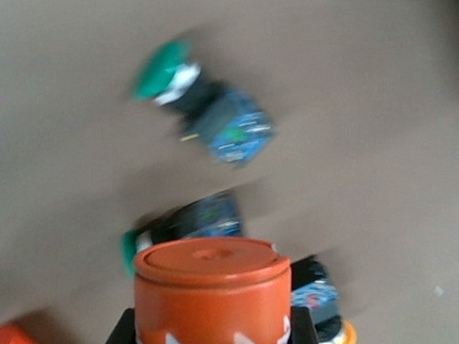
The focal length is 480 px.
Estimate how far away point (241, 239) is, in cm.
16.3
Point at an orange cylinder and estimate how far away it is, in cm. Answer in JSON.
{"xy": [212, 295], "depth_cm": 11.5}
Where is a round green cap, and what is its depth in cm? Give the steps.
Pixel: (158, 73)
Edge pixels: (141, 99), (180, 39)
Apparent size = sqrt((180 - 141)^2 + (99 - 39)^2) = 72 px
Real size: about 3.9 cm
Distance = focal length * real size / apparent size = 480 * 3.9 / 72 = 26.0 cm
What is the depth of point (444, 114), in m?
0.326
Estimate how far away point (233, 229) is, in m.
0.303
